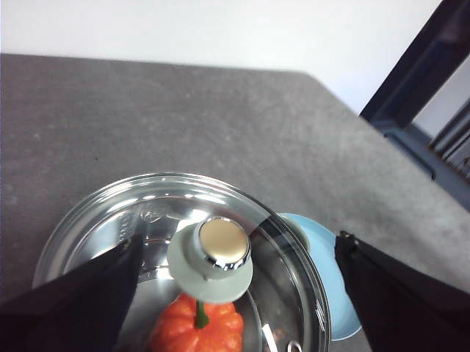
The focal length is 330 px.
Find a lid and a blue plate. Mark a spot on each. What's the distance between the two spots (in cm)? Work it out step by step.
Lid: at (169, 208), depth ~ 34.5 cm
Blue plate: at (345, 320), depth ~ 46.7 cm
Gap in the image plane ~ 27.7 cm
Depth gap = 46.7 - 34.5 = 12.2 cm
Total distance = sqrt(gap in the image plane**2 + depth gap**2) = sqrt(27.7**2 + 12.2**2) = 30.3 cm
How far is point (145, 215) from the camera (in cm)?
32.9
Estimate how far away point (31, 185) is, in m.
0.433
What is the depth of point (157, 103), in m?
0.668
